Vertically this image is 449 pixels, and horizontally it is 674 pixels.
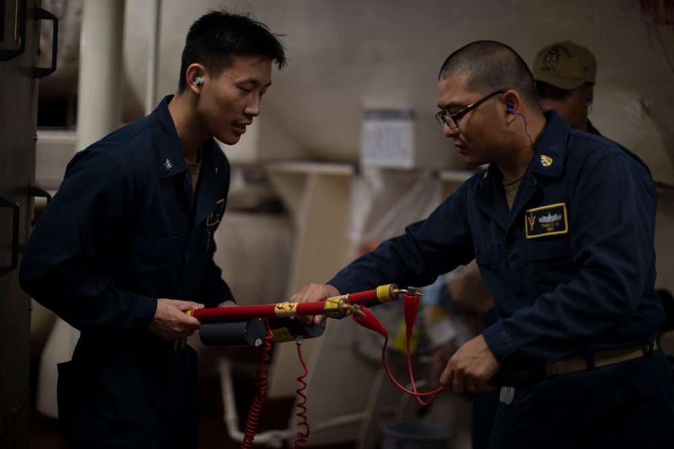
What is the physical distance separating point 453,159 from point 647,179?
2362 millimetres

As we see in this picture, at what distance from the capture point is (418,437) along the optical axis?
3.33 meters

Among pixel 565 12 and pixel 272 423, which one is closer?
pixel 565 12

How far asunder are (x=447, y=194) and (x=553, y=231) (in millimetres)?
2285

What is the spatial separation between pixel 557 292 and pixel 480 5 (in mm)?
1795

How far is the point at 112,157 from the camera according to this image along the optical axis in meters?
1.59

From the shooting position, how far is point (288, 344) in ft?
14.0

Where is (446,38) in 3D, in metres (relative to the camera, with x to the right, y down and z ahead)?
(0.48, -0.82, 3.17)

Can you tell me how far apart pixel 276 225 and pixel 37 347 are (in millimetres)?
1854

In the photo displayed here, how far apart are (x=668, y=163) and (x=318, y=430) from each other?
7.25 feet

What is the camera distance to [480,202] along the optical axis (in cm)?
181

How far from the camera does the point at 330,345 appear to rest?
3875mm

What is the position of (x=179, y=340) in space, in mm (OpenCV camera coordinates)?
(-382, 283, 1755)

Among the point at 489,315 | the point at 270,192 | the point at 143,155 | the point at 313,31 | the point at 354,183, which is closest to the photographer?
the point at 143,155

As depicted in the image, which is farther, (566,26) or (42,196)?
(566,26)

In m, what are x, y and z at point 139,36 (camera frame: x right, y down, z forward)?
(-1.16, -1.11, 4.25)

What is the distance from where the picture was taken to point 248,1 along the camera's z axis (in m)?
3.45

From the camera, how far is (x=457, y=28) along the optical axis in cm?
307

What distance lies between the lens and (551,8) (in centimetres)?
268

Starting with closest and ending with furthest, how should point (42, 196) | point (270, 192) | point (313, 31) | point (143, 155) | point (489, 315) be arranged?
point (143, 155) < point (42, 196) < point (489, 315) < point (313, 31) < point (270, 192)

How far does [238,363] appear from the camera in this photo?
15.8 ft

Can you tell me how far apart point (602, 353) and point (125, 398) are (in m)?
1.07
